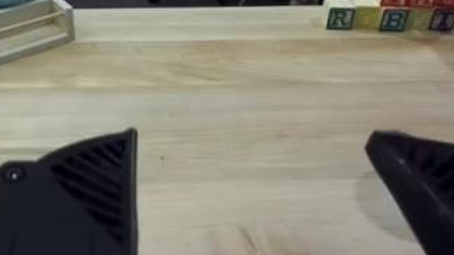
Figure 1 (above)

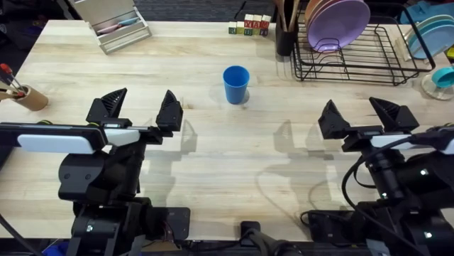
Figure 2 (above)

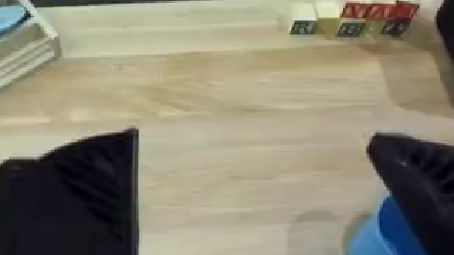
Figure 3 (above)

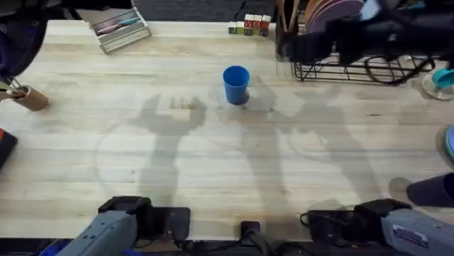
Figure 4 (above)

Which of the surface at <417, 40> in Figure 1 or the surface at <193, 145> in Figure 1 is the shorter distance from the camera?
It's the surface at <193, 145> in Figure 1.
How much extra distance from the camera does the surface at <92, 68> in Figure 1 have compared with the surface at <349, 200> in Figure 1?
My estimate is 112 mm.
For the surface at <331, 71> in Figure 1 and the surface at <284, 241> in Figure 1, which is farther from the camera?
The more distant is the surface at <331, 71> in Figure 1.
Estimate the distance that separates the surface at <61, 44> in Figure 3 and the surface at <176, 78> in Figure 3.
Roughly 157 mm in a straight line.
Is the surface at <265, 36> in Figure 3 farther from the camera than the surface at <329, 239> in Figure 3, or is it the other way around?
The farther one is the surface at <265, 36> in Figure 3.
